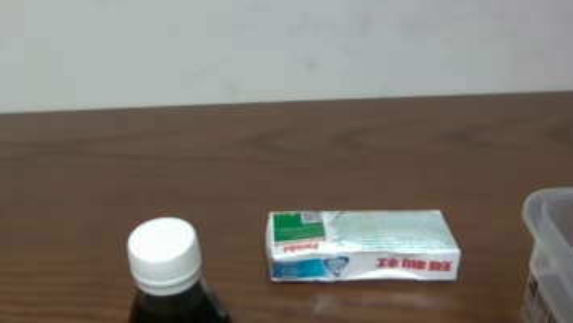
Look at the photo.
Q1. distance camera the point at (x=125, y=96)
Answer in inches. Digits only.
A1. 23.7

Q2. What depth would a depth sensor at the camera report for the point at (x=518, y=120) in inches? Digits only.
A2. 21.7

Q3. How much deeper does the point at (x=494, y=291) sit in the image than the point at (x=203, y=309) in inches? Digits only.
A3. 4.4

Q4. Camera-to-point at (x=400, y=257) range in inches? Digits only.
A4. 13.3

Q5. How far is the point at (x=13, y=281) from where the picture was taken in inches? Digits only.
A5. 13.9

